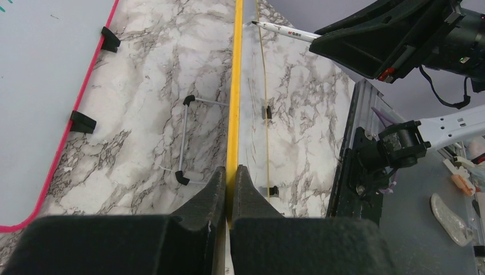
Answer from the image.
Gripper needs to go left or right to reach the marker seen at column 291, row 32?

For the marker seen at column 291, row 32, it's right.

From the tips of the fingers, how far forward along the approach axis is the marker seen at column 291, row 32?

It's 0.196 metres.

